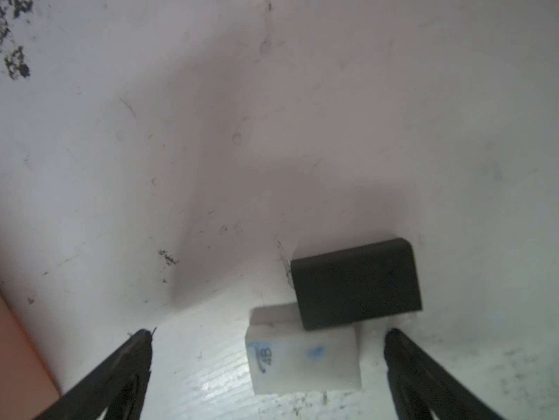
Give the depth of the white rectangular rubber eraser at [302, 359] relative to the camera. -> 10cm
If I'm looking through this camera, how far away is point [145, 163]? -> 10cm
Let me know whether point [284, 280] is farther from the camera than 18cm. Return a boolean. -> false
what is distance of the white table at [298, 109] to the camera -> 9cm
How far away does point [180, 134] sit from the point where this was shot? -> 10cm
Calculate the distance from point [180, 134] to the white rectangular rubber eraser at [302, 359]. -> 10cm
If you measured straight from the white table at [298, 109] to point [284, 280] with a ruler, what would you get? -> 7cm
